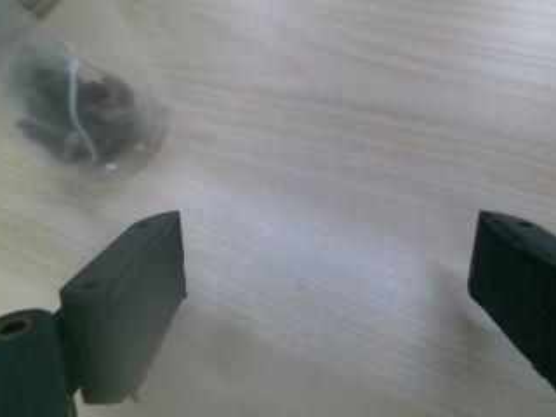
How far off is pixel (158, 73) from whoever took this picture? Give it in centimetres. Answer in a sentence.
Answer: Looking through the camera, pixel (158, 73) is about 17 cm away.
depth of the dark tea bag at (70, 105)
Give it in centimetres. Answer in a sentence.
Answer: The distance from the camera to the dark tea bag at (70, 105) is 12 cm.
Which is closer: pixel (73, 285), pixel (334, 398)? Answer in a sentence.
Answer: Pixel (73, 285) and pixel (334, 398) differ in depth, and the closer of them is pixel (73, 285).
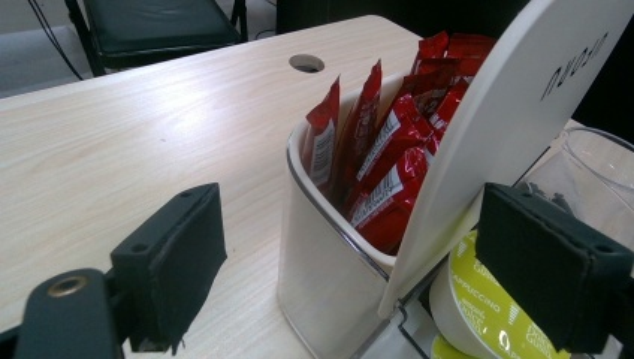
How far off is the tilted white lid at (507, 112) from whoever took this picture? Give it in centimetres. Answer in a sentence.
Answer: Looking through the camera, the tilted white lid at (507, 112) is about 7 cm away.
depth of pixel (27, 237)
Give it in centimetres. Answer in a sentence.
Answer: The distance from the camera to pixel (27, 237) is 23 cm.
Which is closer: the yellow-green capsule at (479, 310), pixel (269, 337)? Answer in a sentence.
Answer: The yellow-green capsule at (479, 310) and pixel (269, 337) differ in depth, and the closer of them is the yellow-green capsule at (479, 310).
